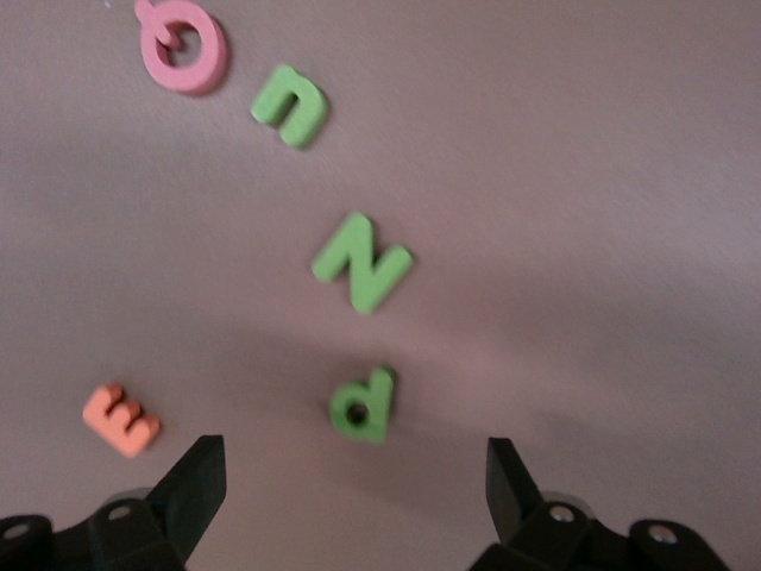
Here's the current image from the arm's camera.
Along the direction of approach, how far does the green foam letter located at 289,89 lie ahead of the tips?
0.023 m
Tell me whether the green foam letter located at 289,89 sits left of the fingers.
yes
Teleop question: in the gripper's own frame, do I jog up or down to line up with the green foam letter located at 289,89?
up
